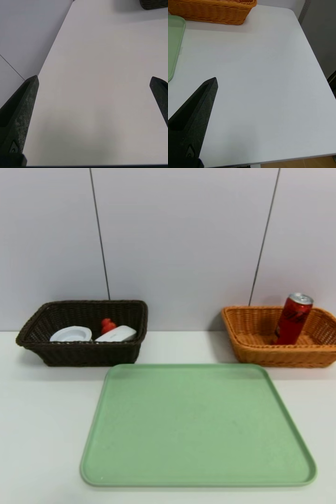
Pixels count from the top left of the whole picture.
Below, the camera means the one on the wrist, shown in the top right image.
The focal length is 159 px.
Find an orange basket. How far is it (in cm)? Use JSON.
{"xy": [208, 9], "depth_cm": 46.2}
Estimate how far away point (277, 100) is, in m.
0.380
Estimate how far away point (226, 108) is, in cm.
34.2
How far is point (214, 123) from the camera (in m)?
0.318
